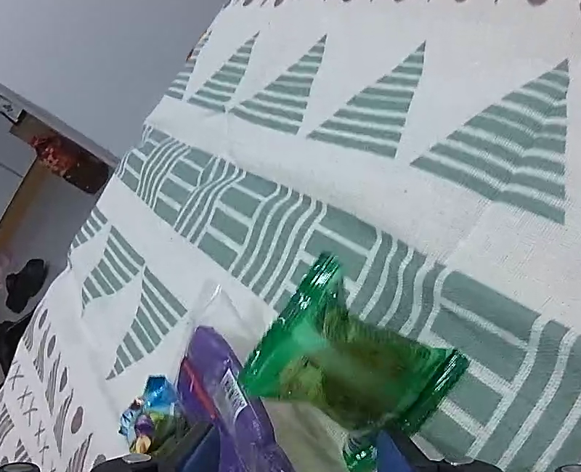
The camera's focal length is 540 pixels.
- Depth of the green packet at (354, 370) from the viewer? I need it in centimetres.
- 15.7 cm
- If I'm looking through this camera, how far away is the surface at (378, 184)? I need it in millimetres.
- 222 mm
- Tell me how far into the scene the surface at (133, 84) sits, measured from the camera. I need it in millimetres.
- 1316 mm
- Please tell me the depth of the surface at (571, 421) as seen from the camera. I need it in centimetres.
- 12.4 cm
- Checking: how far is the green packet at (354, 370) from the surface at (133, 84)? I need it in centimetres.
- 130.6 cm
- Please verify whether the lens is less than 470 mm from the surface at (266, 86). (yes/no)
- yes
